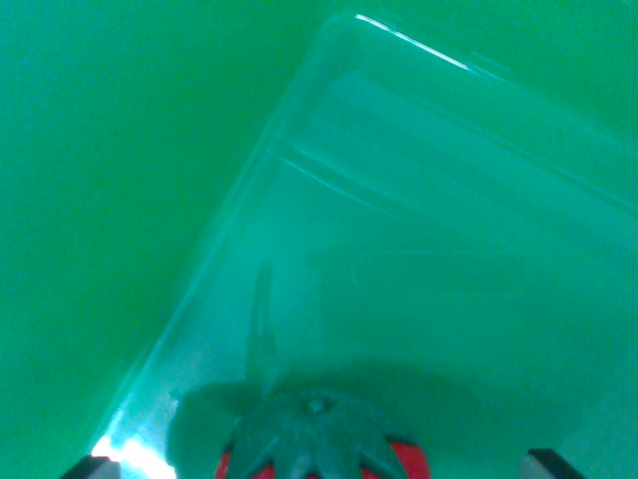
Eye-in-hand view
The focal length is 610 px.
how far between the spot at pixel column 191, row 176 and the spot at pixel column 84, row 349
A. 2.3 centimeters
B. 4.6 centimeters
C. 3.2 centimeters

B

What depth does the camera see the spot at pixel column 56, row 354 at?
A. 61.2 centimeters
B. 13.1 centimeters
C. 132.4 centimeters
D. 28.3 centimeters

B

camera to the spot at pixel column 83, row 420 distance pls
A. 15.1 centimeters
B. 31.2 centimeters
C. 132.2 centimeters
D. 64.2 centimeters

A

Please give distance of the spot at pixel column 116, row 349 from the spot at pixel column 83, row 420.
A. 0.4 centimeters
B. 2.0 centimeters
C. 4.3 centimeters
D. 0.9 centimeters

B

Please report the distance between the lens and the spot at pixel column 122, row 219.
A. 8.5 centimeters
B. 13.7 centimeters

B

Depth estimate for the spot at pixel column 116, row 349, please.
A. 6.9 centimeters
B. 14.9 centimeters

B

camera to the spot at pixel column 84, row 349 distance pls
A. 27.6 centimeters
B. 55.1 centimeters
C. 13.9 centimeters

C

